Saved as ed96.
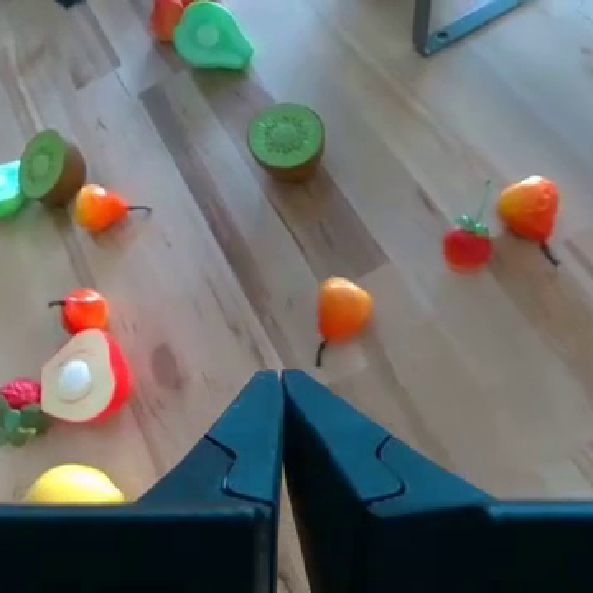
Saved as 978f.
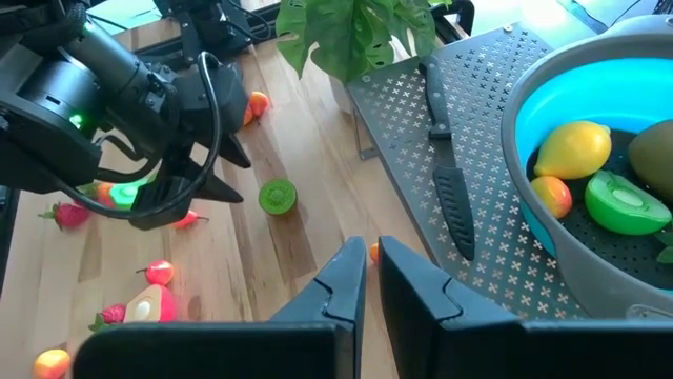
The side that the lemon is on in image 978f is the right.
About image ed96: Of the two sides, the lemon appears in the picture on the left.
